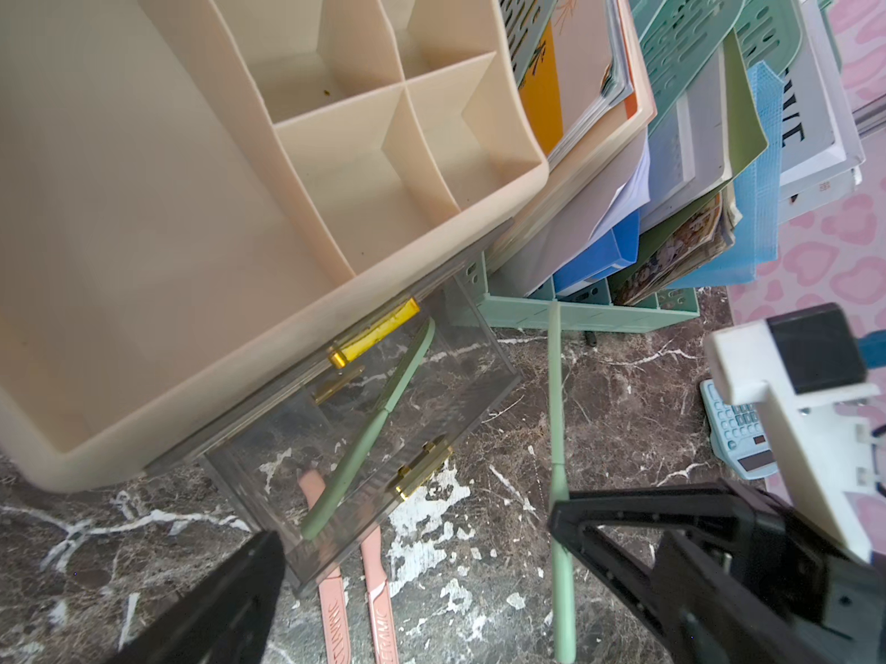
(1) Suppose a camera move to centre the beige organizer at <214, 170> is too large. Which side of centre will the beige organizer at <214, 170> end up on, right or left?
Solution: right
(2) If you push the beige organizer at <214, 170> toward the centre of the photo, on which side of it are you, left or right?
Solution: left
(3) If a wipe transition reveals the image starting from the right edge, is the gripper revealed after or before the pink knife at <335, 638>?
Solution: before
